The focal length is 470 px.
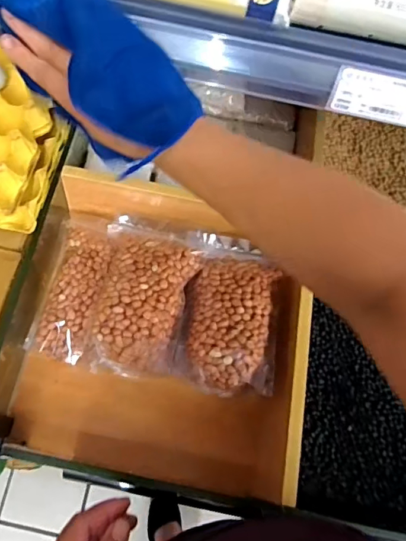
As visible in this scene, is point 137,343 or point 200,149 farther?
point 137,343

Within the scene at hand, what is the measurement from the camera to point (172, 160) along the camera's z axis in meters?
0.345

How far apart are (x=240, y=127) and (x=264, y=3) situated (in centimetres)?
46.3

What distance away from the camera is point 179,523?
4.111ft

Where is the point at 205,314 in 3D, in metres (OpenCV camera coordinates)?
(0.001, 0.052, 0.576)

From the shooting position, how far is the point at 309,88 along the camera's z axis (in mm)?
395

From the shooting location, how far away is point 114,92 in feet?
1.156

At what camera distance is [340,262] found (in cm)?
27.9

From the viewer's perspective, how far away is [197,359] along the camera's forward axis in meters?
0.549

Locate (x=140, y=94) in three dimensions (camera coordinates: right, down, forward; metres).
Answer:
(-0.049, -0.139, 0.357)

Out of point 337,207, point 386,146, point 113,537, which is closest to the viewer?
point 337,207

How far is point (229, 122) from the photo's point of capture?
2.623 feet

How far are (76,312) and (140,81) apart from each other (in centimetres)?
32.3

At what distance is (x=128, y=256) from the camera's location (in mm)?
587

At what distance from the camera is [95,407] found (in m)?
0.613

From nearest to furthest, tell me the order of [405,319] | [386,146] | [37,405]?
[405,319] < [37,405] < [386,146]

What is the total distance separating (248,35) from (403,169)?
0.541 m

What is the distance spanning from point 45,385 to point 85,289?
138 mm

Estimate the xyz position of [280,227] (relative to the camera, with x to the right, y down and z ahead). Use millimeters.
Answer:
(48, -28, 303)

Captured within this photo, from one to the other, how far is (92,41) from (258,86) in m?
0.147

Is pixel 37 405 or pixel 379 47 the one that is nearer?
pixel 379 47

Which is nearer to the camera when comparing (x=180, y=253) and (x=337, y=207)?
(x=337, y=207)

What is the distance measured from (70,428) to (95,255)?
0.734 ft
